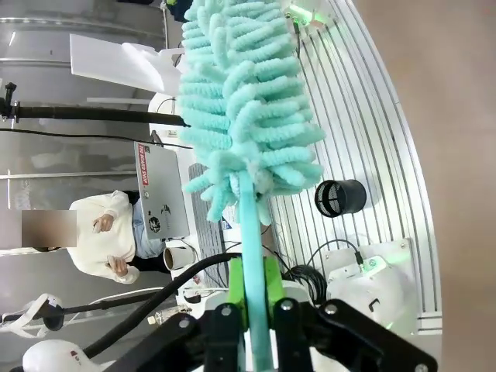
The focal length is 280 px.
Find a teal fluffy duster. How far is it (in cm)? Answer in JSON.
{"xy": [243, 101], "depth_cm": 15.1}
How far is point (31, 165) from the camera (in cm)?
206.9
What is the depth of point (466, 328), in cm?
31.7
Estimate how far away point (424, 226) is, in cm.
50.6
